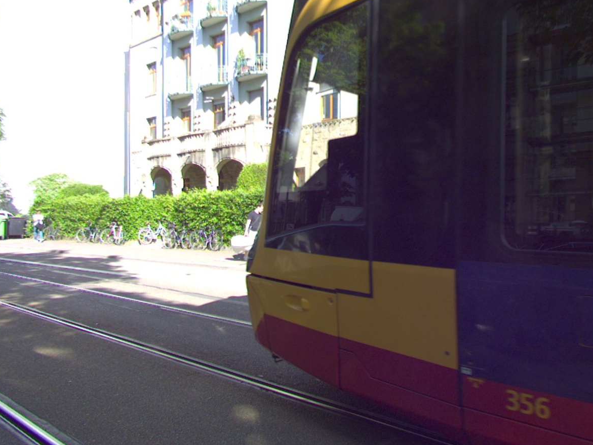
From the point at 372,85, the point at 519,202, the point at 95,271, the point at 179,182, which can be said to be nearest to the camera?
the point at 519,202

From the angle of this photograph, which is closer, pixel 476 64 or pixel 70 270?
pixel 476 64

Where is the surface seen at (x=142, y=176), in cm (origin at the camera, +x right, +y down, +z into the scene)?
(-871, -261, 2961)

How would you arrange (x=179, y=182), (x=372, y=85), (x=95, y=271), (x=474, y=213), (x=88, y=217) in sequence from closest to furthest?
(x=474, y=213) → (x=372, y=85) → (x=95, y=271) → (x=88, y=217) → (x=179, y=182)

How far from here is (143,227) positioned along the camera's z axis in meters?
22.8

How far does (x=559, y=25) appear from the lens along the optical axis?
7.07 feet

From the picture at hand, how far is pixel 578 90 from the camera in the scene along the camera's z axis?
6.84 ft

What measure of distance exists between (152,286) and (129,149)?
85.2ft

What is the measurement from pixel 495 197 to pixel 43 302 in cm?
836

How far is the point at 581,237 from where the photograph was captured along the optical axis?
2054 mm

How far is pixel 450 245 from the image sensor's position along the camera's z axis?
8.74ft

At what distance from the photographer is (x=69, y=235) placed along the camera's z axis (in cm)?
2680

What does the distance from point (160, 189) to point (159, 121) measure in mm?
4100

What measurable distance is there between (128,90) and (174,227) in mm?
18261

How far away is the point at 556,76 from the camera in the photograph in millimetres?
2170

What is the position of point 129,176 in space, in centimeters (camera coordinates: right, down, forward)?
(-1102, -302, 3465)

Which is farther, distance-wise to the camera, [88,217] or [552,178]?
[88,217]

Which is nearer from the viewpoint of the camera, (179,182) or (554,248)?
(554,248)

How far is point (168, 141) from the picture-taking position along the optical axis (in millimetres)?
27726

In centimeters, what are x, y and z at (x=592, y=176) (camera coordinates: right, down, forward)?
(126, -19, 204)

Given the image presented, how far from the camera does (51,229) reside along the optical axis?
2808 cm

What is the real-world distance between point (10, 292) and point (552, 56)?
10.6 m

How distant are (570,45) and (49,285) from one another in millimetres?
11316
